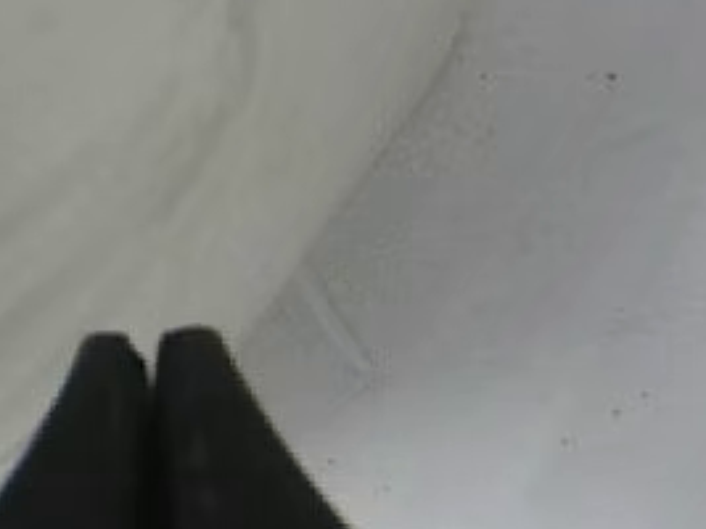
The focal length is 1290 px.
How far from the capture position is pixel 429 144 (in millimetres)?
180

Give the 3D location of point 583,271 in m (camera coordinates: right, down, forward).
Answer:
(0.029, 0.001, 0.171)

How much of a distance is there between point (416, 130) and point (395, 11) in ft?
0.057

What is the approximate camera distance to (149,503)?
0.100m

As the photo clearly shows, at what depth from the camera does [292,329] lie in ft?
0.595

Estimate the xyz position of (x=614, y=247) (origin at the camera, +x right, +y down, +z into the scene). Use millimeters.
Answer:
(32, -2, 171)

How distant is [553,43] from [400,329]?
0.043 meters

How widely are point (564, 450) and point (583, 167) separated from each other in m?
0.036

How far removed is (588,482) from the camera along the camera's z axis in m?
0.168

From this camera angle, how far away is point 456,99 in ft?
0.589

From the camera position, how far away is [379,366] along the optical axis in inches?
6.95

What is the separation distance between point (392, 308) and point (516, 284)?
0.017 m

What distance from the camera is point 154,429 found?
0.100 meters

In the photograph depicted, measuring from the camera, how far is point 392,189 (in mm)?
180

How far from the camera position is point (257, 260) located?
18.2 centimetres

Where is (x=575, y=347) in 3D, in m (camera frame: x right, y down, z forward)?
(0.027, 0.010, 0.170)
